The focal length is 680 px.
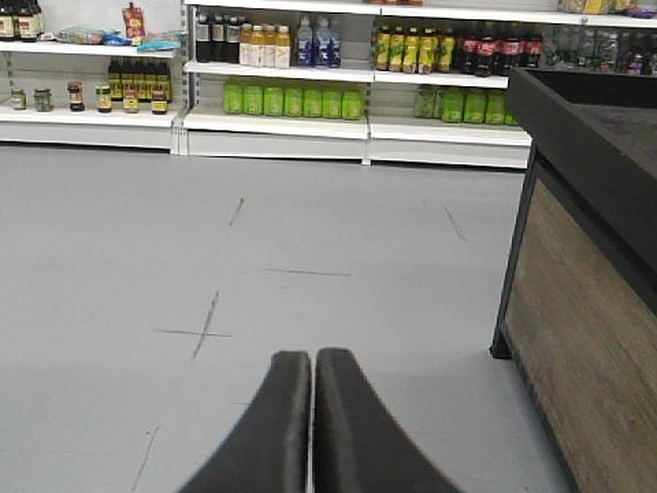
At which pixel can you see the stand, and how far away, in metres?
(613, 333), 1.118 metres

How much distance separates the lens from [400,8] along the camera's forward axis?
9.924 feet

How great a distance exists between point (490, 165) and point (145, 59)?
68.82 inches

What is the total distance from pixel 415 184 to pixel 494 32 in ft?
2.816

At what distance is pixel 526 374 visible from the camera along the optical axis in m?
1.528

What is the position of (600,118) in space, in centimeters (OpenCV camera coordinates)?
(57.1, -27.1, 144.5)

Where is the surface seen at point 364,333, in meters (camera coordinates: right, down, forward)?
(0.097, 0.237, 1.853)

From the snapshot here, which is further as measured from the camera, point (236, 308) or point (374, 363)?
point (236, 308)

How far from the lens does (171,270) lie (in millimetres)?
2245

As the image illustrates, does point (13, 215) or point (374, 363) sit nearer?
point (374, 363)

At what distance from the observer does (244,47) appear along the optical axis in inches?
120.10

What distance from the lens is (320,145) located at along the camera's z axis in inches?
124.30

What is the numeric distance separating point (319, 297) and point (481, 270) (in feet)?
1.798

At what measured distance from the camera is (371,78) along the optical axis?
3097mm

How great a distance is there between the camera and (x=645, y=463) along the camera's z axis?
0.996 meters

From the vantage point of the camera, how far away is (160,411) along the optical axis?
62.38 inches

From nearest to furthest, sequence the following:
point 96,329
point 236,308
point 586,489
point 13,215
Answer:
point 586,489 → point 96,329 → point 236,308 → point 13,215

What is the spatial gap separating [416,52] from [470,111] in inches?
16.79
